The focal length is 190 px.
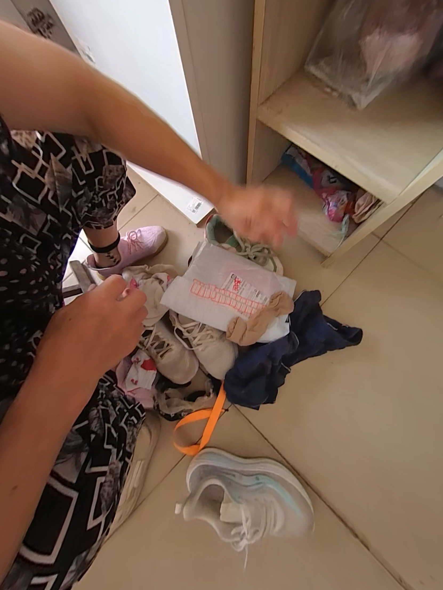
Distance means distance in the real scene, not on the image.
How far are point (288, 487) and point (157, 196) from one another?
83.6 cm

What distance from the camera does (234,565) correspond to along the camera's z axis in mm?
643

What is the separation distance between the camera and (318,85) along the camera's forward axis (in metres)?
0.322

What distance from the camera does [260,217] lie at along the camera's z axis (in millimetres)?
292

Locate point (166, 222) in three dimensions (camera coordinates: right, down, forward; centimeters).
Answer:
(-17.4, -22.9, 61.2)

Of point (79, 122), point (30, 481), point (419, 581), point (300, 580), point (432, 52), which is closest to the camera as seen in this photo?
point (30, 481)

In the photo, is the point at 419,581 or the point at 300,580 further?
the point at 300,580

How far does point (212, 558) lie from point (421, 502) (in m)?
0.701

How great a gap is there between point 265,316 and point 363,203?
1.099ft

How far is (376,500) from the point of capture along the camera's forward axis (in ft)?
1.459

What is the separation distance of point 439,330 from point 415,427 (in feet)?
0.869

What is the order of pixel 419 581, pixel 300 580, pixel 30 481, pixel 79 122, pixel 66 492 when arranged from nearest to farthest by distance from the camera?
pixel 30 481, pixel 66 492, pixel 79 122, pixel 419 581, pixel 300 580

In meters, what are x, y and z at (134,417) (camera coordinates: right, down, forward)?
(-0.158, 0.222, 0.350)

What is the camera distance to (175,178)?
298 millimetres

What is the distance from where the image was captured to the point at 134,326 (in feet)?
0.724

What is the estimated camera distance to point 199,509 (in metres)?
0.394

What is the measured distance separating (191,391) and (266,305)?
289 millimetres

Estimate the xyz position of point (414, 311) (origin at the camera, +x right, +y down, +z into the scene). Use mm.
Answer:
(547, 48, 548)

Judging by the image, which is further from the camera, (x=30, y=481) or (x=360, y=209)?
(x=360, y=209)

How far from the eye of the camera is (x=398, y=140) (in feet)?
0.977

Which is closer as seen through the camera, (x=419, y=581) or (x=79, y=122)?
(x=79, y=122)

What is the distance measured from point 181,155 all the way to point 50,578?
17.45 inches

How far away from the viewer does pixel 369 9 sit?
256 mm
